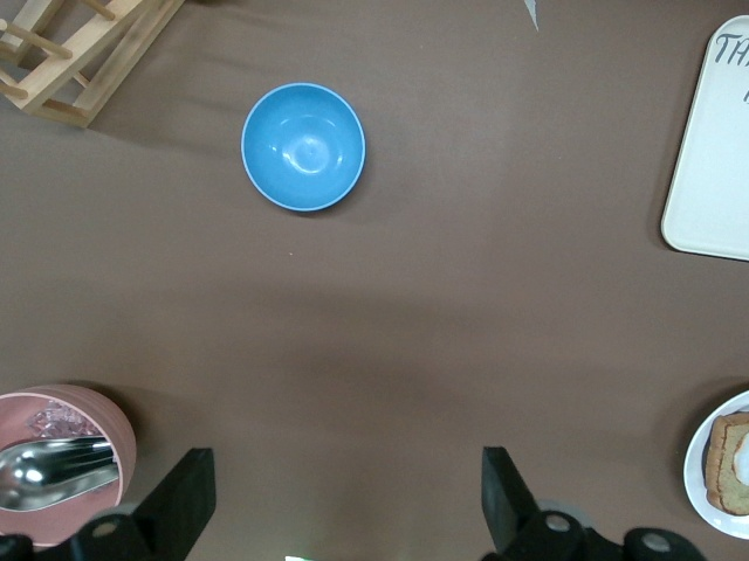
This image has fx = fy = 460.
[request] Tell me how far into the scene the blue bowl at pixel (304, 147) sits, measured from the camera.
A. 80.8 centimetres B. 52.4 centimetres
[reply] B
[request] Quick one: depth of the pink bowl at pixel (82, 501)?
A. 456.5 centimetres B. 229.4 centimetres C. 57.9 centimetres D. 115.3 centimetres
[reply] C
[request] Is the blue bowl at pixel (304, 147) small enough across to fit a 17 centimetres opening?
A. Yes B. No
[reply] A
